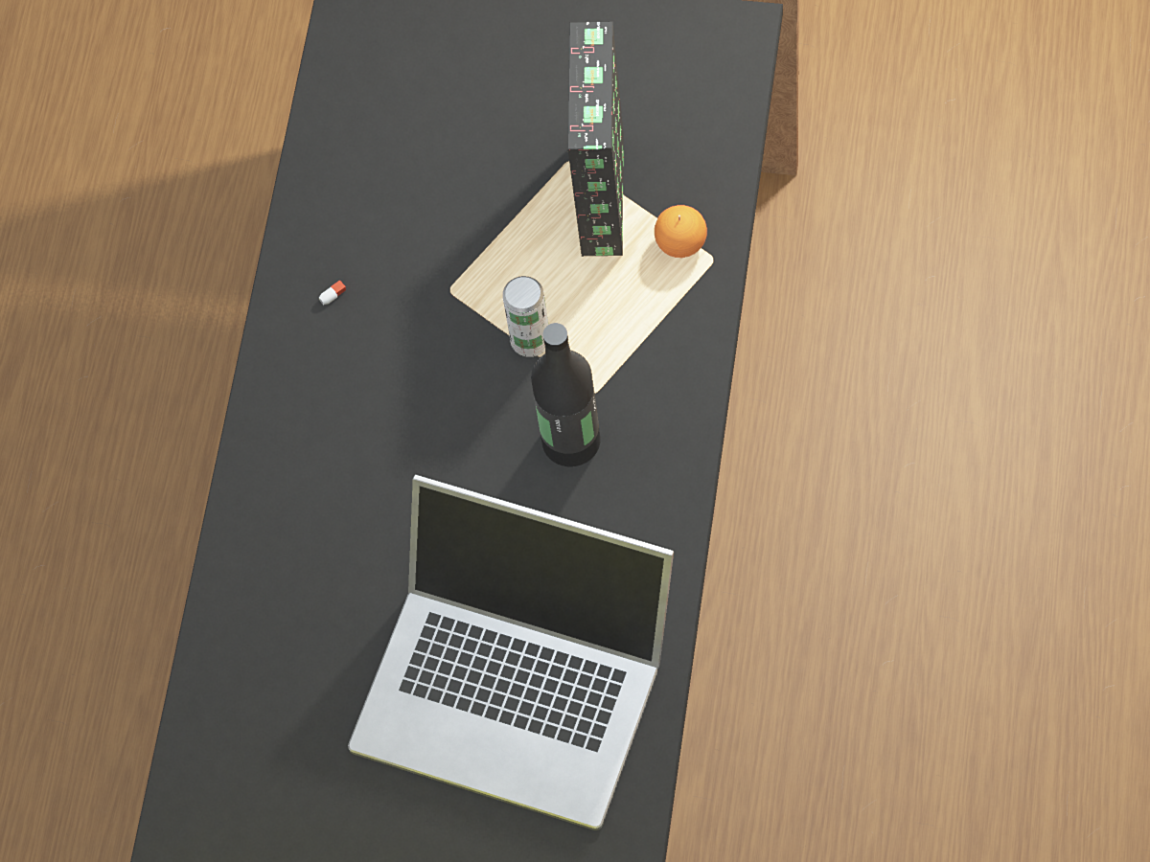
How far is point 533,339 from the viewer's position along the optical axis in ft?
13.362

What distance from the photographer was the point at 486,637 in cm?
394.3

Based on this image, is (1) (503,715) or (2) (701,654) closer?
(1) (503,715)

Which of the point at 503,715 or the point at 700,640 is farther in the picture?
the point at 700,640

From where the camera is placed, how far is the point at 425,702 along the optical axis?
12.835 feet

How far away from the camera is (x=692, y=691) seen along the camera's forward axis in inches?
179.70

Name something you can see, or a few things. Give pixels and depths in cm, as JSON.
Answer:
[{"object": "bottle", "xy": [564, 401], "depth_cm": 388.2}, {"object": "plug", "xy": [332, 293], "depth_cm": 416.5}]

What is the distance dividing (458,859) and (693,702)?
2.619ft

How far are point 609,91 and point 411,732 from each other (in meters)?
0.840

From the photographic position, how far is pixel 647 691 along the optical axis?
12.796 feet

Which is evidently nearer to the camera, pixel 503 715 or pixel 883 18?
pixel 503 715

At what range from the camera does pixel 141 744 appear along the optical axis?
15.035 ft

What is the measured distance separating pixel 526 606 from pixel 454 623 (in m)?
0.101

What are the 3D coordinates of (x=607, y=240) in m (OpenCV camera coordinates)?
(0.042, -0.250, 4.140)

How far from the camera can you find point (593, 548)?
380.8 centimetres

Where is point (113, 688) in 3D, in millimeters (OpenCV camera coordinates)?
(-678, 378, 4624)

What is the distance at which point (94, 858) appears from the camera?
4.512 m

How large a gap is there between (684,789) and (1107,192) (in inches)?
46.02
